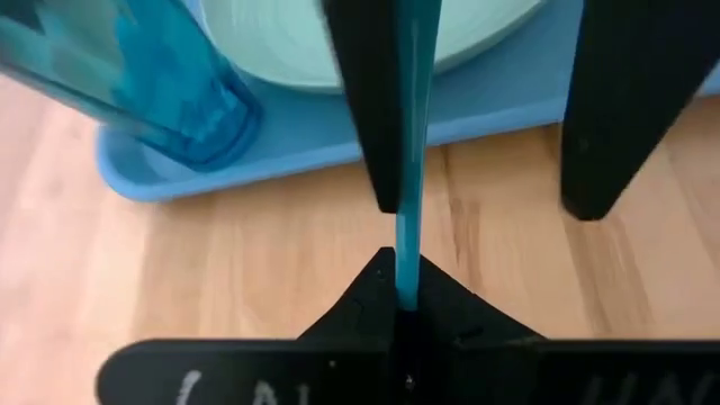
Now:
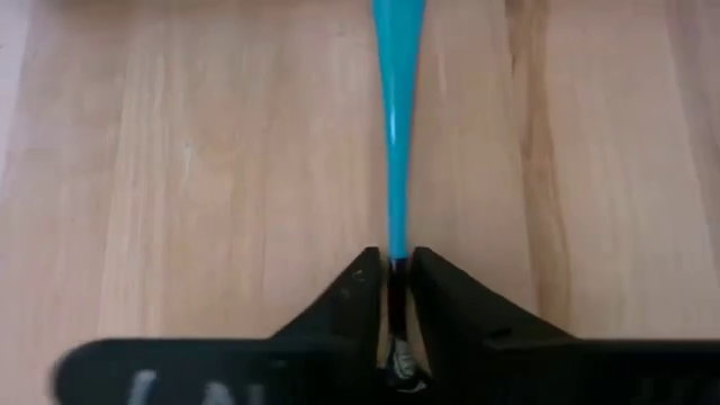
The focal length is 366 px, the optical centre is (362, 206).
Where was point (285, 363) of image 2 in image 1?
on the gripper
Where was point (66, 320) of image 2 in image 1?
out of view
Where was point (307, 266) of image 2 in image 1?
out of view
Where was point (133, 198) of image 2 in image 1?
hidden
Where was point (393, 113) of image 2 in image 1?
hidden
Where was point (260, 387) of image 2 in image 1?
on the gripper
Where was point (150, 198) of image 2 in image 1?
hidden
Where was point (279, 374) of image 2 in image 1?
on the gripper
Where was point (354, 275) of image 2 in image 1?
on the gripper
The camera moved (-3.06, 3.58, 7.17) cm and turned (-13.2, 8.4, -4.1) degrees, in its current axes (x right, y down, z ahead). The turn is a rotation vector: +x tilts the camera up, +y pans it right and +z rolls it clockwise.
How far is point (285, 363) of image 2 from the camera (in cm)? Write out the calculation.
Match in image 1: it moves with the camera, so can't triangulate
Estimated depth ~ 3.5 cm
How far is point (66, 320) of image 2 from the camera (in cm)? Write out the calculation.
Match in image 1: out of view, so can't triangulate
Estimated depth ~ 10.7 cm
